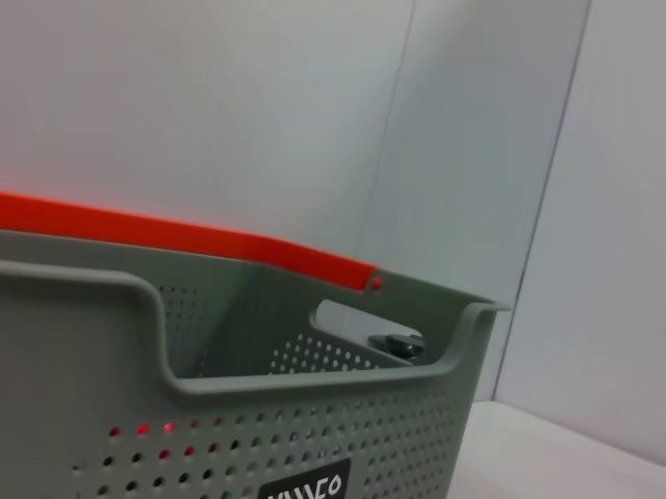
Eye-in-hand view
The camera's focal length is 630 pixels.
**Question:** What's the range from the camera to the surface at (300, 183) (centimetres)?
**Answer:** I'd estimate 60.0 centimetres.

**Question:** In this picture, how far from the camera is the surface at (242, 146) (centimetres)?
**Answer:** I'd say 54.4 centimetres.

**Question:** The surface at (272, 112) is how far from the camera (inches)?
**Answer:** 22.0 inches.

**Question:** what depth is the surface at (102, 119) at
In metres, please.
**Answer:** Depth: 0.455 metres.

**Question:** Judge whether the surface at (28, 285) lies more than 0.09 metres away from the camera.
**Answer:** yes

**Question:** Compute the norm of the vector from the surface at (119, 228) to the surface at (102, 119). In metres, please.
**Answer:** Roughly 0.079 metres.

